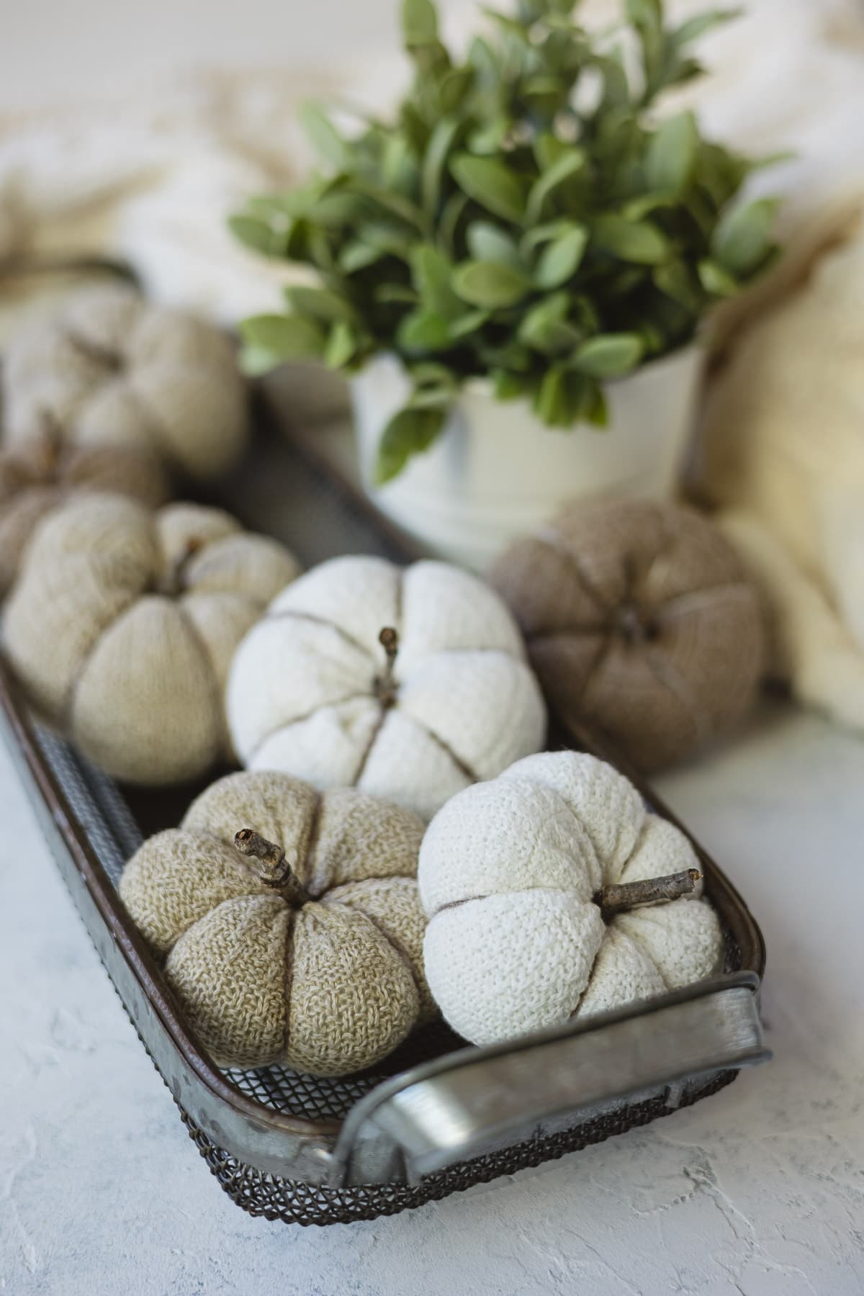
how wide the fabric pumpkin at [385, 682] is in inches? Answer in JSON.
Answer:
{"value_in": 3.4}
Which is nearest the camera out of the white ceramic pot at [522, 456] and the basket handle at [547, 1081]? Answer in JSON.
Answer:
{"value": "basket handle"}
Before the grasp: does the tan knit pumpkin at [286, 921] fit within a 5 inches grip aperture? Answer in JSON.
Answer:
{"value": true}
